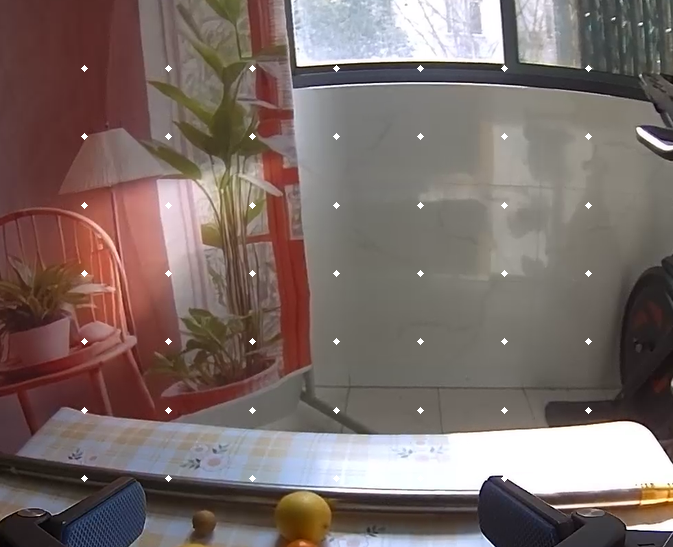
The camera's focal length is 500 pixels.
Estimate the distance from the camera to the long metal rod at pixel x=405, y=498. 20.0 inches
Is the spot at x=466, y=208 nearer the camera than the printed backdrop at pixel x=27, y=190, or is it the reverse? The printed backdrop at pixel x=27, y=190
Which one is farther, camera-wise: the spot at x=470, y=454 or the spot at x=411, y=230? The spot at x=411, y=230
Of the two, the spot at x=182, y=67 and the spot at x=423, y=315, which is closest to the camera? The spot at x=182, y=67
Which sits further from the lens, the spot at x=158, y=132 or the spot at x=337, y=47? The spot at x=337, y=47
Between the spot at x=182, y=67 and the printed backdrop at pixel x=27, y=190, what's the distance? 17.0 inches
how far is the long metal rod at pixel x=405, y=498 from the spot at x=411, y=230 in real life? 43.4 inches
